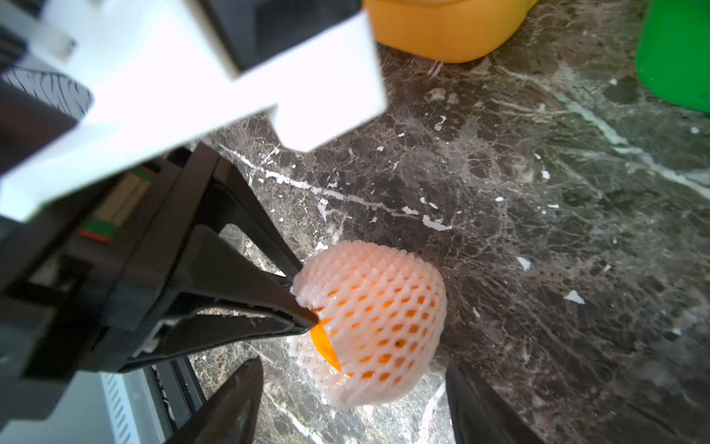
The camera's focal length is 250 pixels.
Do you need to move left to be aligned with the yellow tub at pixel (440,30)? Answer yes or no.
no
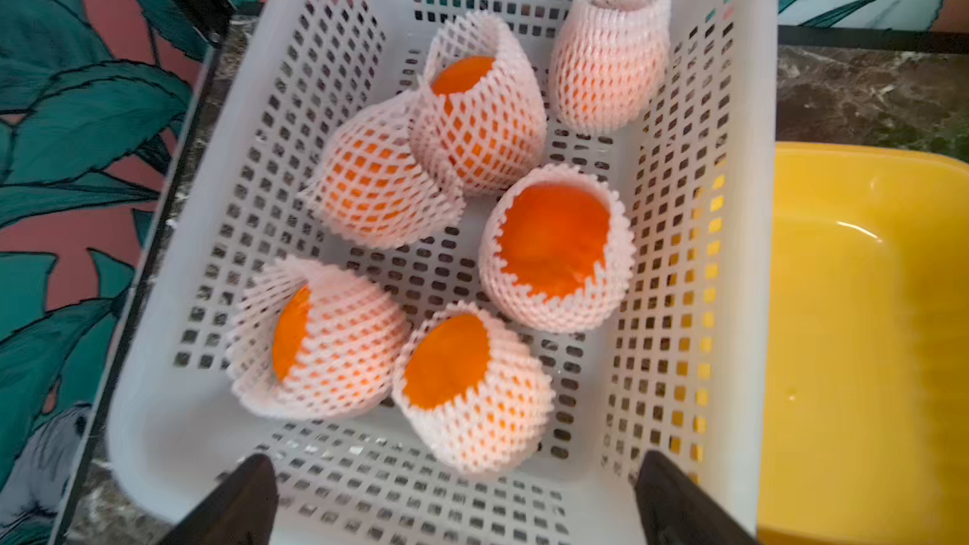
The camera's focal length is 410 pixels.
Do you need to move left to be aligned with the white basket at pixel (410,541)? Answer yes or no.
yes
